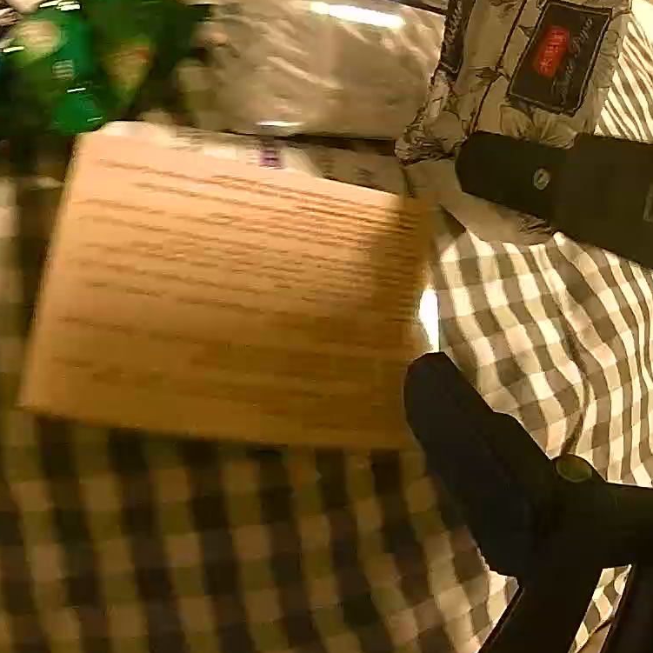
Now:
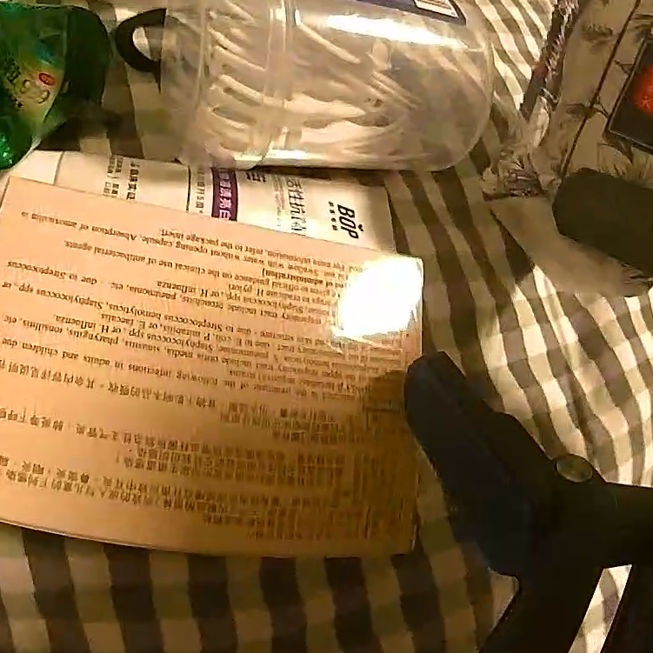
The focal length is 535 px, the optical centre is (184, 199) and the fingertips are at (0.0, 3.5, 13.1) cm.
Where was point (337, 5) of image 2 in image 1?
[365, 2]
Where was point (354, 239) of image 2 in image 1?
[375, 195]
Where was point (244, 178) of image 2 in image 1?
[285, 145]
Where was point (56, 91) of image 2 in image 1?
[150, 65]
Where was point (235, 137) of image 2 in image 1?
[280, 109]
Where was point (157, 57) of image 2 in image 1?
[205, 46]
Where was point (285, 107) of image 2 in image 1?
[323, 85]
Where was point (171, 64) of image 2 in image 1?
[218, 52]
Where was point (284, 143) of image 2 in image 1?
[319, 115]
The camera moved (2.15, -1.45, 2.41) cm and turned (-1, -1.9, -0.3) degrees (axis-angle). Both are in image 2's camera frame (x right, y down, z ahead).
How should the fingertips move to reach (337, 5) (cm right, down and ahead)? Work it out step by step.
Match in image 1: (365, 2)
Lens distortion: too large to triangulate
Estimated depth ~ 11.6 cm
Right of the camera ~ 3.6 cm
Down from the camera ~ -4.5 cm
From the fingertips = (right, down, depth) - fingertips = (3.6, -4.5, 11.6) - (0.0, 3.5, 13.1) = (3.6, -8.0, -1.5) cm
Would closing now pinch that exact spot? no
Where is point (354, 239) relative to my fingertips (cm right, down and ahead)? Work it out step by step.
Match in image 1: (375, 195)
Lens distortion: small
With the camera's turn undone = (375, 195) rotated by (1, 1.9, 0.3) degrees = (395, 187)
Disparity in y = 187 - 239 = -52 px
Pixels from centre = 187 - 199 = -12 px
Depth = (focal length * move down - pixels from centre * move ahead) / disparity = (535 * (-1.45) - (-12) * 2.41) / (-52) = (-775.75 - (-28.92)) / (-52) = -746.83 / (-52) = 14.4 cm
Right of the camera ~ 4.8 cm
Down from the camera ~ 1.1 cm
From the fingertips = (right, down, depth) - fingertips = (4.8, 1.1, 14.4) - (0.0, 3.5, 13.1) = (4.8, -2.4, 1.3) cm
Would closing now pinch that exact spot? no
